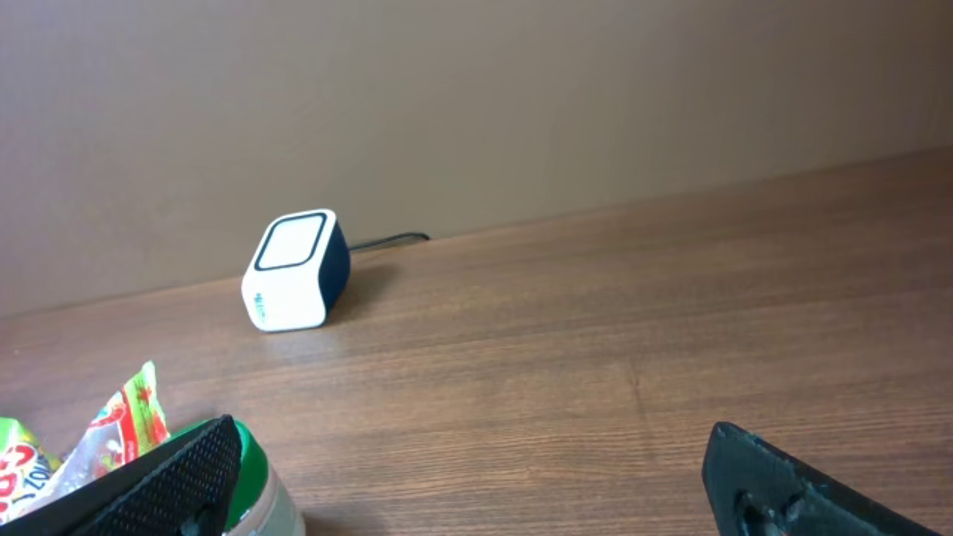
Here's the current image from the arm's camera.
The small packet located at x=27, y=468: nearer than 20 centimetres to the end effector's fingertips? Answer yes or no. No
